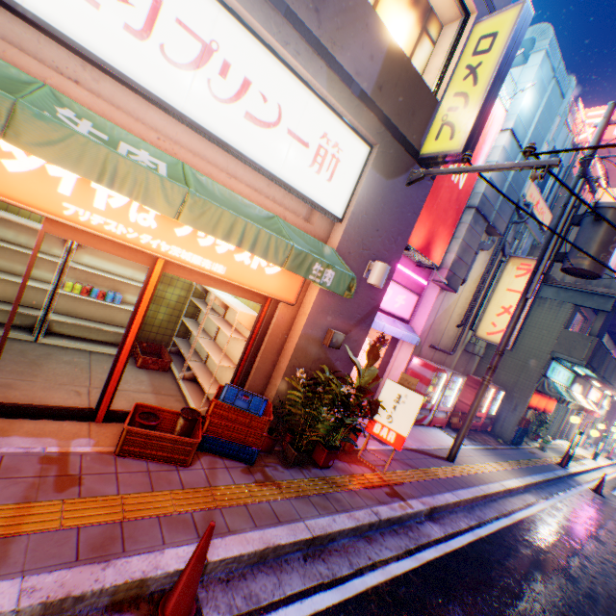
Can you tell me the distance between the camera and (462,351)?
12.5m

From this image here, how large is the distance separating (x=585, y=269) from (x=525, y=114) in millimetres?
5682

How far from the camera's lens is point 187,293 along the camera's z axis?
7.30 meters

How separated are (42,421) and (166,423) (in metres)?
1.41

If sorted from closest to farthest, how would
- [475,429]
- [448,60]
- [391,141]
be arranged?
[391,141] < [448,60] < [475,429]

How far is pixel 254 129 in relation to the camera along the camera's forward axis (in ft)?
13.1

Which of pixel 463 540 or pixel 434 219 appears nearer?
pixel 463 540

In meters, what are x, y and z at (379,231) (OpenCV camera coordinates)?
(1.30, -1.39, 5.59)

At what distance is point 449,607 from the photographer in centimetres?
383

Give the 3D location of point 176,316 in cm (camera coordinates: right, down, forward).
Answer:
(-312, 19, 731)

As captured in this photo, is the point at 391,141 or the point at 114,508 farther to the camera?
the point at 391,141

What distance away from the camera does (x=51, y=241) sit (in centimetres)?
561

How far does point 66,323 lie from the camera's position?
6.08 meters

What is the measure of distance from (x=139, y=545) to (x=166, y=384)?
3464 millimetres

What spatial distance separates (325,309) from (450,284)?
20.2 feet

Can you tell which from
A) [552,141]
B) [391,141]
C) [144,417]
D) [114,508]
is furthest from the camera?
[552,141]

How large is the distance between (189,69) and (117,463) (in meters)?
4.60

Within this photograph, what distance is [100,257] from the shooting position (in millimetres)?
6082

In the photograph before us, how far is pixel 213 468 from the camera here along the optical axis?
422cm

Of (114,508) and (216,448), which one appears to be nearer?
(114,508)

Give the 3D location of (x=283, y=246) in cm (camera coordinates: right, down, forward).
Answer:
(-30, -75, 376)

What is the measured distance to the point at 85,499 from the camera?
3029 mm

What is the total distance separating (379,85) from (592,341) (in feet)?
44.4
